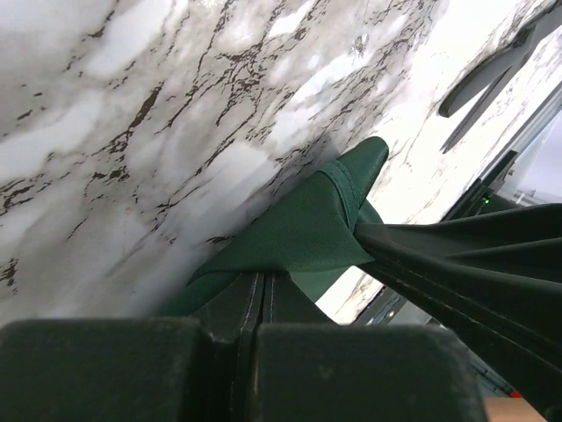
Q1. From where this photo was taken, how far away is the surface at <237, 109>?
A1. 106 millimetres

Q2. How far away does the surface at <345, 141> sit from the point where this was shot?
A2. 158 millimetres

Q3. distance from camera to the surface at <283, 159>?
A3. 134 millimetres

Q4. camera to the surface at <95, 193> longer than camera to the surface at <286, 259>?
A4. No

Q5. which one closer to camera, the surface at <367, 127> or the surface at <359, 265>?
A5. The surface at <359, 265>

